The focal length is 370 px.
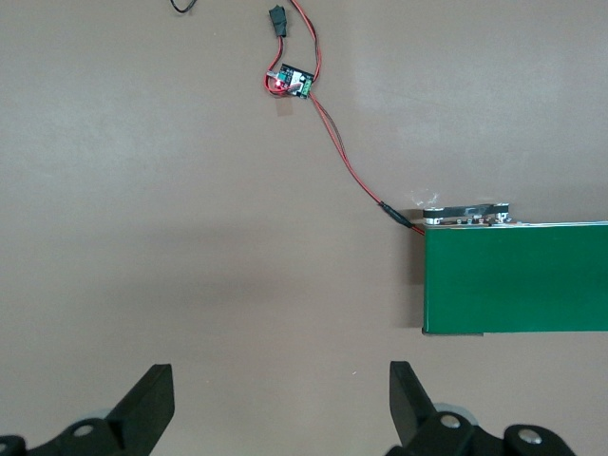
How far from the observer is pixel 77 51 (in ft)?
1.782

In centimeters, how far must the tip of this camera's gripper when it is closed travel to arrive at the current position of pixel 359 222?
41.5

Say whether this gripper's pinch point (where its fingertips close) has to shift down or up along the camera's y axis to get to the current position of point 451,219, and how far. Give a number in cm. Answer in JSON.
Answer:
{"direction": "up", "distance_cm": 7.9}

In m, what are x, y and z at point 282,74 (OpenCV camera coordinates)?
(-0.034, -0.224, 0.520)

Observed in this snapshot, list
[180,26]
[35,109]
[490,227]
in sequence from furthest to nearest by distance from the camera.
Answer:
[35,109]
[180,26]
[490,227]

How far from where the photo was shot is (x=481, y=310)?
0.501m

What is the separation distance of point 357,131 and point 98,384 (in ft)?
2.025

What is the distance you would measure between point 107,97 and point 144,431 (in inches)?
22.24

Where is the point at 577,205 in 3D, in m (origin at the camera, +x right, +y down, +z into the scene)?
(0.395, -0.039, 0.534)

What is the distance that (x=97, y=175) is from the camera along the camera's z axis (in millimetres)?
577

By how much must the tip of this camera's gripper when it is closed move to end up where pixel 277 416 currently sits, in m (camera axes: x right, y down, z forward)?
(-0.040, 0.256, 0.468)

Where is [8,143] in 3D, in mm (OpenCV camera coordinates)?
(-472, -139, 576)

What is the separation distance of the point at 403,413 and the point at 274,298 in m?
0.473

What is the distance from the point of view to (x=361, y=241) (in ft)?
1.861

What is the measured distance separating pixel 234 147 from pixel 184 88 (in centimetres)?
11.2

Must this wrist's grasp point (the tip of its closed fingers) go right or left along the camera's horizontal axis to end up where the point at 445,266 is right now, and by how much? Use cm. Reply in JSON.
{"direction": "right", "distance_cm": 19.7}

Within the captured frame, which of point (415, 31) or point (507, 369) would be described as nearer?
point (415, 31)

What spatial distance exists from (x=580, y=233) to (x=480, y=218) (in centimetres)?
12.4

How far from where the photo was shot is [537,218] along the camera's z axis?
0.541 metres

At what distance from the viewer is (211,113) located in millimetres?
547

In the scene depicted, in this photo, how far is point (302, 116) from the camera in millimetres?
539

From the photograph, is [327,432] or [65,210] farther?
[327,432]

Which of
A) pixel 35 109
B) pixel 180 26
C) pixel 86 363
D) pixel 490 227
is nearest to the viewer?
pixel 490 227

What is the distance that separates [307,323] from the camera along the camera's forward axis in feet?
1.961

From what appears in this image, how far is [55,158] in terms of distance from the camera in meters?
0.576

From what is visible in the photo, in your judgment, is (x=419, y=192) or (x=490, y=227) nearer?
(x=490, y=227)

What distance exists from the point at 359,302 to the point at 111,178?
43.8 cm
